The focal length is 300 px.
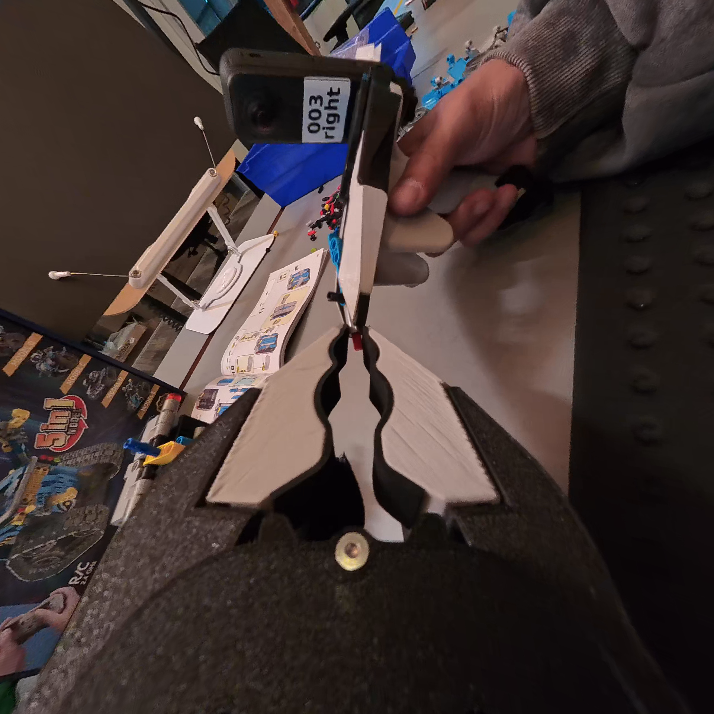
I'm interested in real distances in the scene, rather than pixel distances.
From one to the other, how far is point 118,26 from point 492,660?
0.724 m

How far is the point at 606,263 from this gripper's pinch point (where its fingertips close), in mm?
142

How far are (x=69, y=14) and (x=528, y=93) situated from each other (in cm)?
61.6

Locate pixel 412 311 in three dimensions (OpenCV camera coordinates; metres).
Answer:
(0.048, -0.039, 0.259)

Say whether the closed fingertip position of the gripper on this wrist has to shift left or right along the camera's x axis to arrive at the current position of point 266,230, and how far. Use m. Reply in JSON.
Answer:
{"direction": "left", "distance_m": 0.189}

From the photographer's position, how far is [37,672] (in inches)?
12.43

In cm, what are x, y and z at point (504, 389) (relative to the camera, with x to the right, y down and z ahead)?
(8.9, 2.0, 18.1)

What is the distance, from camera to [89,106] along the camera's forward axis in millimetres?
403

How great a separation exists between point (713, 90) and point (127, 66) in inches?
24.97

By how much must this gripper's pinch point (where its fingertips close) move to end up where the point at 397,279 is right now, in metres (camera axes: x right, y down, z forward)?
(0.025, -0.033, 0.030)

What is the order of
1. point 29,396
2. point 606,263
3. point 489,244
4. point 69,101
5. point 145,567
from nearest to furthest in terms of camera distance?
point 145,567 → point 606,263 → point 489,244 → point 29,396 → point 69,101

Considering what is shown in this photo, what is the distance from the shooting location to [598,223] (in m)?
0.179

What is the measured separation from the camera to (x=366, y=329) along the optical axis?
0.430ft

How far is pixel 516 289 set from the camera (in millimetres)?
209

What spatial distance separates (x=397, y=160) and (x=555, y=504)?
6.75 inches

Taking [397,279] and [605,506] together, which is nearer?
[605,506]

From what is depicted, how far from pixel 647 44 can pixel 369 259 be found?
16.3 centimetres

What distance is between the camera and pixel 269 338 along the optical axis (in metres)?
0.354

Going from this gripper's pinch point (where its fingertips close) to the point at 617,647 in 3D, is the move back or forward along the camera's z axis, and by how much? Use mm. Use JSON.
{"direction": "back", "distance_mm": 108}

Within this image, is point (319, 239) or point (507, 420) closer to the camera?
point (507, 420)

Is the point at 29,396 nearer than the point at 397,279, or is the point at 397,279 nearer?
the point at 397,279

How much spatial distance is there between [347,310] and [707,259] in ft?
0.543

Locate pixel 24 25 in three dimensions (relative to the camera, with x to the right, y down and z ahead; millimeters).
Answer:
(-420, -420, 379)

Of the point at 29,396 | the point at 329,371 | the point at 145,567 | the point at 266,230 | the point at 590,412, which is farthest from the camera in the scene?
the point at 266,230

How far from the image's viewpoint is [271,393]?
0.303 feet

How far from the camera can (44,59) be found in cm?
38.5

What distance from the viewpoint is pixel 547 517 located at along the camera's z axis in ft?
0.199
